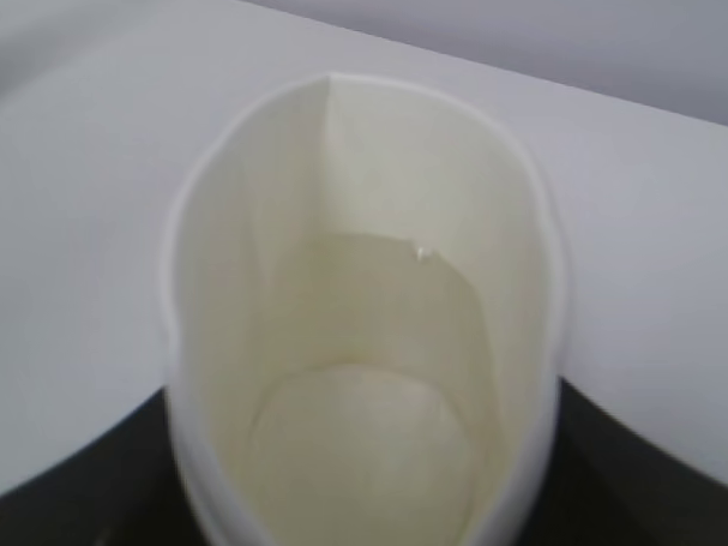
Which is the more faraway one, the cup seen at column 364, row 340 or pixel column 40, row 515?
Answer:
cup seen at column 364, row 340
